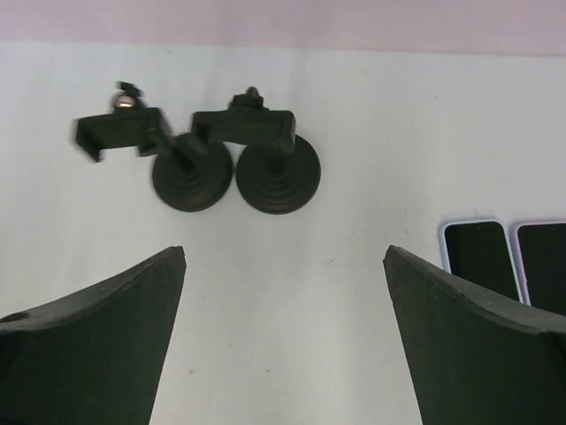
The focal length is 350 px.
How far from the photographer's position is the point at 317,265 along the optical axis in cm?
42.7

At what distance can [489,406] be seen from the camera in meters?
0.075

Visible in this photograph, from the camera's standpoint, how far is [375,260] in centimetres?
42.2

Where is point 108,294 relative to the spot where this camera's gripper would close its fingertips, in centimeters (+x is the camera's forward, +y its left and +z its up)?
(-5.7, 4.7, -0.4)

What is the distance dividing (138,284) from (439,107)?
18.37 inches

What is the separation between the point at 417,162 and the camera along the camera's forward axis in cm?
44.6

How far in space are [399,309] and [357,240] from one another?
0.300 m

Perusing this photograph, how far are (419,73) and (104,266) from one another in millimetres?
498

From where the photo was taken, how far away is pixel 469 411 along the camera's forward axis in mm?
83

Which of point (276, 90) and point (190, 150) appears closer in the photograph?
point (190, 150)

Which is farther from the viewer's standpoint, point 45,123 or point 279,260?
point 45,123

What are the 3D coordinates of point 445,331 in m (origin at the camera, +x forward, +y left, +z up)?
(0.093, -0.043, -0.032)

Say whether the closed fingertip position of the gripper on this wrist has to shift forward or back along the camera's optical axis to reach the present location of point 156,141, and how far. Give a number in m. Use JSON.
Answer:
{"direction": "forward", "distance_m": 0.145}

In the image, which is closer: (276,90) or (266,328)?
(266,328)

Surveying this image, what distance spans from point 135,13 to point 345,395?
1.815 feet

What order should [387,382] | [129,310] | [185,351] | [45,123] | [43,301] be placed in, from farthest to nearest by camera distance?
[45,123]
[43,301]
[185,351]
[387,382]
[129,310]

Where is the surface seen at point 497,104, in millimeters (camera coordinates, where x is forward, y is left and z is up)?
(455, -280, 146)

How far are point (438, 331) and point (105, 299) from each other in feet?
0.298

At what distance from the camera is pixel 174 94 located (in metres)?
0.501

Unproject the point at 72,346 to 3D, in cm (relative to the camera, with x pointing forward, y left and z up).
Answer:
(7.3, 4.6, -2.8)

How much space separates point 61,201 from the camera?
1.560 ft

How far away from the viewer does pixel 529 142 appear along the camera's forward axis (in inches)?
17.30

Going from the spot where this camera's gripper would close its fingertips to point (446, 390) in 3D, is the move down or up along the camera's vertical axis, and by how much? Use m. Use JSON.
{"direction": "down", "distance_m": 0.031}

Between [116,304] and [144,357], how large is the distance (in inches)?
1.09

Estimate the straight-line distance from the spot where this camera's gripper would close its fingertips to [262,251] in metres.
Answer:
0.290

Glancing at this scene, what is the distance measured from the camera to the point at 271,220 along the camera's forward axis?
445 millimetres

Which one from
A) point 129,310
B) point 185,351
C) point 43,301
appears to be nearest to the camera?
point 129,310
